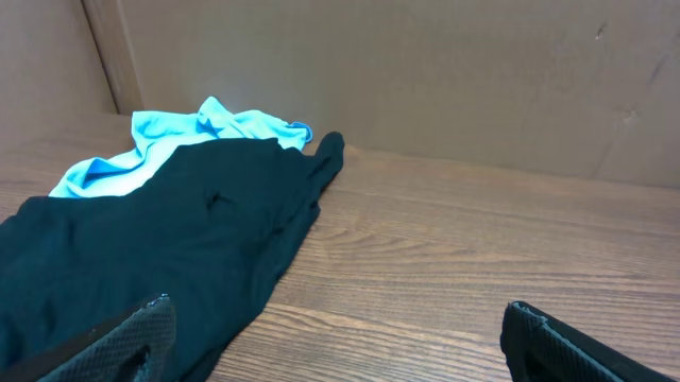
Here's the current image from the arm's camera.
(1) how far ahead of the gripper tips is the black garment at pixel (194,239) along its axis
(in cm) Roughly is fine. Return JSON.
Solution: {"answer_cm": 19}
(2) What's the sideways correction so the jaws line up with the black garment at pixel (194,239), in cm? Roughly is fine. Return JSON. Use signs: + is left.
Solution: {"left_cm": 13}
